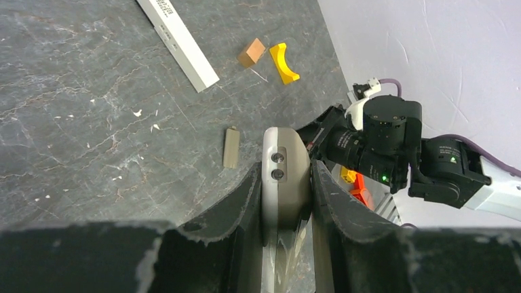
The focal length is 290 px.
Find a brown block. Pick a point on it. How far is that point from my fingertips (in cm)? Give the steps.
Where the fingertips would meet: pixel (288, 167), depth ≈ 14.9 cm
Brown block: pixel (250, 55), depth ≈ 48.3 cm
Forward = object depth - fingertip depth = 48.3 - 14.9 = 33.4 cm
Right of the fingertips ≈ -6.7 cm
Down from the fingertips ≈ -14.4 cm
Straight-line distance = √(forward² + right² + down²) = √(33.4² + (-6.7)² + (-14.4)²) = 37.0 cm
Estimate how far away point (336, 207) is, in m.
0.088
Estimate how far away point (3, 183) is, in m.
0.234
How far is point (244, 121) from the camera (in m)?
0.466
